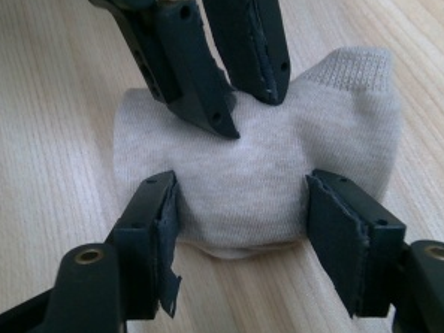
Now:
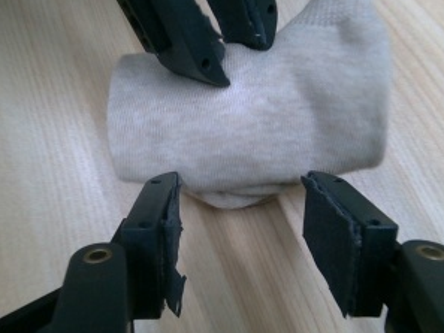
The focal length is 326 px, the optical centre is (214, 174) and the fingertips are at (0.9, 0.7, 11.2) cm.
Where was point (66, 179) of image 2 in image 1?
[66, 211]
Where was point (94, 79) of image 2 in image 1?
[101, 106]
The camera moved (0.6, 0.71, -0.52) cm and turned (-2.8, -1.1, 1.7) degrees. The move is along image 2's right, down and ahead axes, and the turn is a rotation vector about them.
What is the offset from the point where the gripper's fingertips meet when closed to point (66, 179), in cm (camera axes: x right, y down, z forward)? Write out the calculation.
In image 1: (66, 211)
Lens distortion: small
Corrected for the turn = (66, 211) rotated by (2.8, 1.1, -1.7) degrees = (75, 199)
Shift in y = 199 - 179 = 20 px
Pixels from centre = 199 - 174 = 25 px
Depth = (focal length × move down - pixels from centre × move ahead) / shift = (326 × 0.71 - 25 × (-0.52)) / 20 = (231.46 - (-13)) / 20 = 244.46 / 20 = 12.2 cm
Right of the camera = (x - centre x) × depth / focal length = (66 - 214) × 12.2 / 326 = -5.5 cm
Down from the camera = (y - centre y) × depth / focal length = (179 - 174) × 12.2 / 326 = 0.2 cm
From the fingertips = (right, down, depth) - fingertips = (-5.5, 0.2, 12.2) - (0.9, 0.7, 11.2) = (-6.4, -0.5, 1.0) cm
Between the fingers? no
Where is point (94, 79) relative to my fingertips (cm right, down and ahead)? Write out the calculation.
In image 1: (101, 106)
Lens distortion: small
Corrected for the turn = (101, 106) rotated by (2.8, 1.1, -1.7) degrees = (105, 93)
Shift in y = 93 - 79 = 14 px
Pixels from centre = 93 - 174 = -81 px
Depth = (focal length × move down - pixels from centre × move ahead) / shift = (326 × 0.71 - (-81) × (-0.52)) / 14 = (231.46 - 42.12) / 14 = 189.34 / 14 = 13.5 cm
Right of the camera = (x - centre x) × depth / focal length = (94 - 214) × 13.5 / 326 = -5.0 cm
Down from the camera = (y - centre y) × depth / focal length = (79 - 174) × 13.5 / 326 = -3.9 cm
From the fingertips = (right, down, depth) - fingertips = (-5.0, -3.9, 13.5) - (0.9, 0.7, 11.2) = (-5.9, -4.6, 2.3) cm
Between the fingers? no
